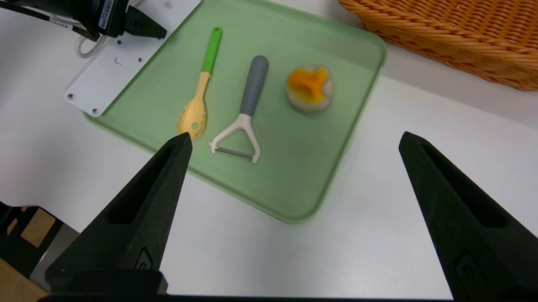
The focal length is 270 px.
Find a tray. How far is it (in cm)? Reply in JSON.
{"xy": [283, 185], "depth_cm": 33.9}
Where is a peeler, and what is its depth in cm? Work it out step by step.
Position in the image: (257, 76)
Edge pixels: (233, 154), (258, 55)
Size in the image = sqrt((258 - 233)^2 + (154 - 55)^2) = 102 px
True size ≈ 13.6 cm
Depth = focal length * true size / size in the image = 270 * 13.6 / 102 = 36.0 cm
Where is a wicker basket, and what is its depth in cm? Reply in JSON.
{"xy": [473, 34], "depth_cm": 25.7}
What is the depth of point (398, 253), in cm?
30.2
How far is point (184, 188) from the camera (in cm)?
35.6
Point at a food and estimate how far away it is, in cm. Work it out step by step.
Position in the image: (311, 83)
Edge pixels: (285, 88), (333, 88)
Size in the image = 333 - 285 = 48 px
True size ≈ 5.8 cm
Depth = focal length * true size / size in the image = 270 * 5.8 / 48 = 32.6 cm
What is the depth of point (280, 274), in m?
0.316
